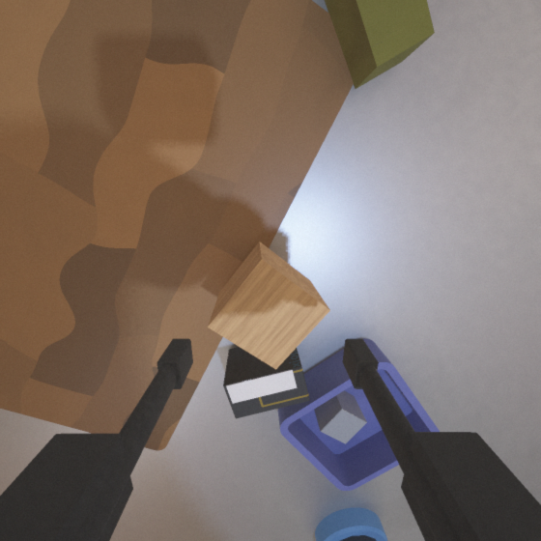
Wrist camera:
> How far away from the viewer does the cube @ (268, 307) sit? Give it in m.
The cube @ (268, 307) sits about 0.150 metres away.
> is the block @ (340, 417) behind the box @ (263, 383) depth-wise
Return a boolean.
True
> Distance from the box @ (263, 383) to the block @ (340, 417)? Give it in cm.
I get 8.8 centimetres.
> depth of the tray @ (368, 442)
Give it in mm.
The depth is 262 millimetres.
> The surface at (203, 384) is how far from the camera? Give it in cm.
Roughly 23.2 centimetres.
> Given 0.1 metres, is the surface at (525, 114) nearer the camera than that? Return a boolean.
False
